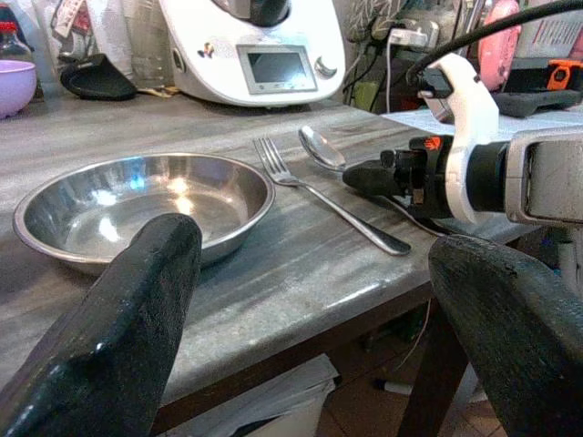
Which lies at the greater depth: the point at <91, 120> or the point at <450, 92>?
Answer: the point at <91, 120>
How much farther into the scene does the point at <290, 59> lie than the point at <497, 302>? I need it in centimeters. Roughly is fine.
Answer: 51 cm
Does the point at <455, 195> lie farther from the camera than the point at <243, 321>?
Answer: yes
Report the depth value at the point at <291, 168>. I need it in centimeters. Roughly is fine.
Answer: 37 cm
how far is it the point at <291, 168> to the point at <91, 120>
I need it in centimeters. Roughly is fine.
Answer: 32 cm
